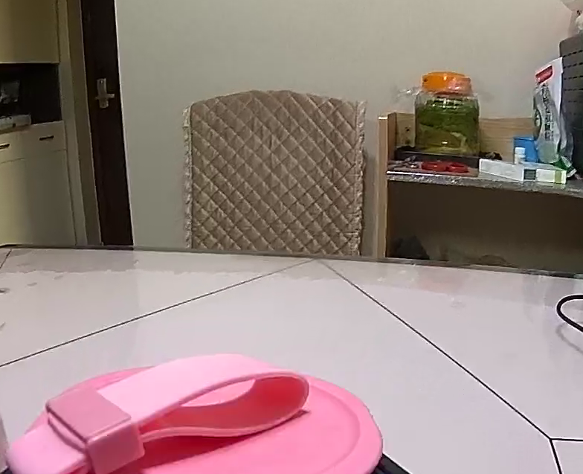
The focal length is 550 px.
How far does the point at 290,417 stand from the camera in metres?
0.127

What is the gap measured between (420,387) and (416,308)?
5.61 inches

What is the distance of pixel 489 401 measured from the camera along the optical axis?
0.323m

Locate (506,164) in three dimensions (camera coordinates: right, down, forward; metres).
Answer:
(0.406, -0.146, 0.992)

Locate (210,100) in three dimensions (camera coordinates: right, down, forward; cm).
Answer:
(-18.0, -31.9, 125.5)

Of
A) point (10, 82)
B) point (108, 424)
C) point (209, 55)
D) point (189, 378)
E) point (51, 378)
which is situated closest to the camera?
point (108, 424)

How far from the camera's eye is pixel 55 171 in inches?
111.99

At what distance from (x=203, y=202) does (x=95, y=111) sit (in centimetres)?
209.9

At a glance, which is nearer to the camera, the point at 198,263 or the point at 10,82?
the point at 198,263

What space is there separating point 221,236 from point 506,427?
103.7 cm

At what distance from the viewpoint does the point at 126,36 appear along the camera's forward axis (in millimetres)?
1408

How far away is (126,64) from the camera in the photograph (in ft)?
4.677

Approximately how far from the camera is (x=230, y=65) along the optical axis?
1354 millimetres

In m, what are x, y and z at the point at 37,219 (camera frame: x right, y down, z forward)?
(-1.318, -0.125, 2.702)

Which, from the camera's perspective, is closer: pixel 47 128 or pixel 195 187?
pixel 195 187

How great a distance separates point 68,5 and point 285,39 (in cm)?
215.4

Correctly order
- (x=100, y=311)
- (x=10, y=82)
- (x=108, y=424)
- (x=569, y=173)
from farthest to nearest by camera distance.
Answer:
(x=10, y=82) > (x=569, y=173) > (x=100, y=311) > (x=108, y=424)

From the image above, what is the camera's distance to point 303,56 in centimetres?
130.3

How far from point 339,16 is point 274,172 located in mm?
419

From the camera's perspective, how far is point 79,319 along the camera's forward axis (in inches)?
17.81

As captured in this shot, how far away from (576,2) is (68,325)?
1.153 metres

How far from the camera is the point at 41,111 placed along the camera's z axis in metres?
2.866
